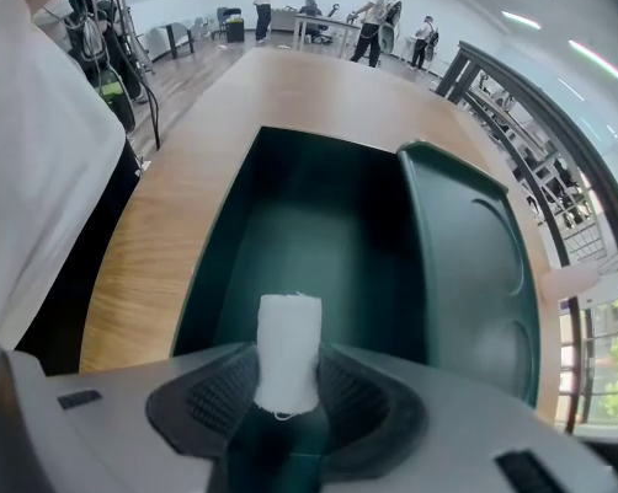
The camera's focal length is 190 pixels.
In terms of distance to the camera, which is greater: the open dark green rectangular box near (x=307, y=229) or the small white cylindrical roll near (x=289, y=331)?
open dark green rectangular box

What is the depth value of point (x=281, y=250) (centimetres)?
15.0

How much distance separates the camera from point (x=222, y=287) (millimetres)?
118

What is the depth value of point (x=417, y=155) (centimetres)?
16.1

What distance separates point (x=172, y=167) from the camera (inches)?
6.4

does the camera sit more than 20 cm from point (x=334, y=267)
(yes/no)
no

